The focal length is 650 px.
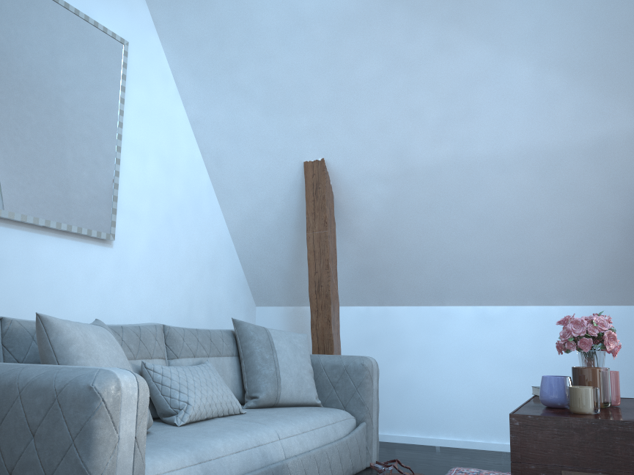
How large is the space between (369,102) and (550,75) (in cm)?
104

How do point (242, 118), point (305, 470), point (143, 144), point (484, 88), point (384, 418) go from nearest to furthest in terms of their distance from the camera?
point (305, 470), point (484, 88), point (143, 144), point (242, 118), point (384, 418)

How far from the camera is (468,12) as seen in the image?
3.48m

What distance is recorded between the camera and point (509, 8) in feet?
11.2

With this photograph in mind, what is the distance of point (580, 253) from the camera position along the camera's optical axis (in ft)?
13.2

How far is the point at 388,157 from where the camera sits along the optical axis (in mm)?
4093

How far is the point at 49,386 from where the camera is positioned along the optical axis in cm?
178

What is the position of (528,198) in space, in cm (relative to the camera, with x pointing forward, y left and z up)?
(394, -128, 24)

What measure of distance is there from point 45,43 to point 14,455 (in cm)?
221

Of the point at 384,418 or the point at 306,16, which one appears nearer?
the point at 306,16

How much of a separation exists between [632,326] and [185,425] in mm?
2902

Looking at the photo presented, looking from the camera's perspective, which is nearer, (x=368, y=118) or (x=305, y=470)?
(x=305, y=470)

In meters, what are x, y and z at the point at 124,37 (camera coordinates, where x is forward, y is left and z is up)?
(3.84, 1.14, 1.18)

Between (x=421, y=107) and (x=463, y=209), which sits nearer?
(x=421, y=107)

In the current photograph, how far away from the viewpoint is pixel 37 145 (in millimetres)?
3160

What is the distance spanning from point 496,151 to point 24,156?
2571 mm

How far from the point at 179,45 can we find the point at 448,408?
9.86 feet

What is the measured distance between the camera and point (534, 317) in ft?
14.2

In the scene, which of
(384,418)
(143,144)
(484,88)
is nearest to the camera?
(484,88)

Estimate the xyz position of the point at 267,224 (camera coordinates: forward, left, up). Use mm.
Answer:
(4689, 354, 93)

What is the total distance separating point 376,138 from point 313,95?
475mm

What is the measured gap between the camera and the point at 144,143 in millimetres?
3974

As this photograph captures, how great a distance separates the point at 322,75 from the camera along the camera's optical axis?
12.9 feet
